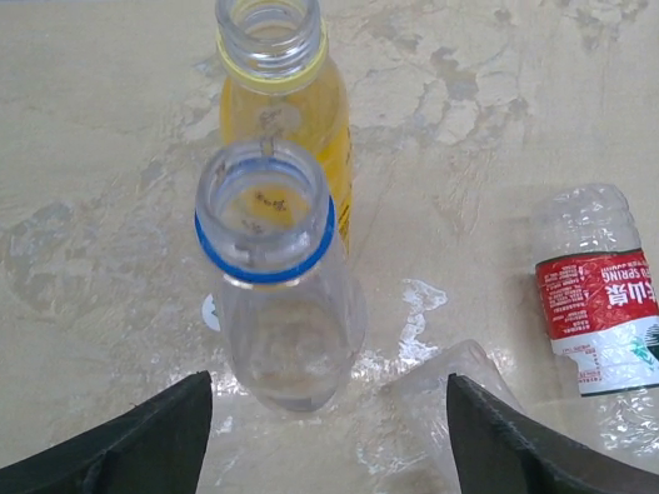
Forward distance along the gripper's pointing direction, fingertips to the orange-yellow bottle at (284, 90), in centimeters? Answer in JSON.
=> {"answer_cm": 5.5}
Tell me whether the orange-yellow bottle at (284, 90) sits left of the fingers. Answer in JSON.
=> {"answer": true}
